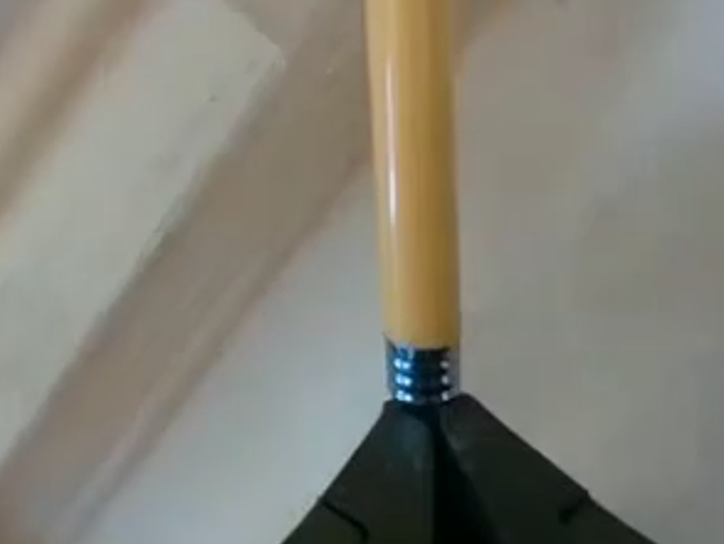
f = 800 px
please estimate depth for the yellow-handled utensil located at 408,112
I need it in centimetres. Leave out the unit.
9.0
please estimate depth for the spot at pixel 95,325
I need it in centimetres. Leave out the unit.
15.8
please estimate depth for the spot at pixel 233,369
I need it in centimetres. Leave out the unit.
15.5
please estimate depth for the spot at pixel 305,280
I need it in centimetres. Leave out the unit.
14.6
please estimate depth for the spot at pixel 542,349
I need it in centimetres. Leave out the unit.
14.2
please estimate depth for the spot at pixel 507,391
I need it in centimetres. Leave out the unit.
14.6
